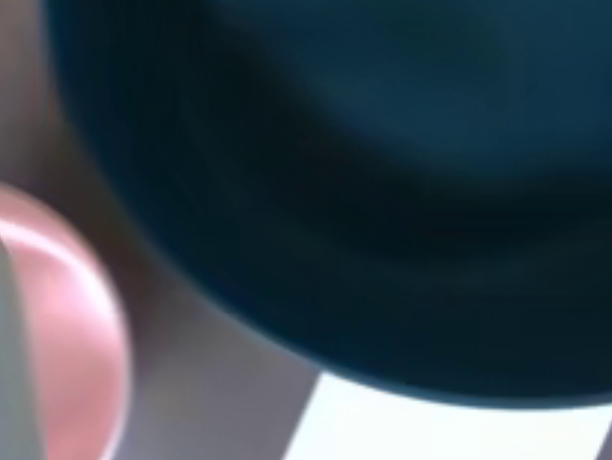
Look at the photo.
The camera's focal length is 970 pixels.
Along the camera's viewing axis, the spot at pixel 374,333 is 19.8 cm out.
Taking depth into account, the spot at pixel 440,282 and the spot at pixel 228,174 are 5.3 cm apart.
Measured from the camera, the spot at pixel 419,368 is 18.5 cm away.
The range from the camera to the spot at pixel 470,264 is 23.9 cm.
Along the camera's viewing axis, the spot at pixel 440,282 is 23.4 cm out.
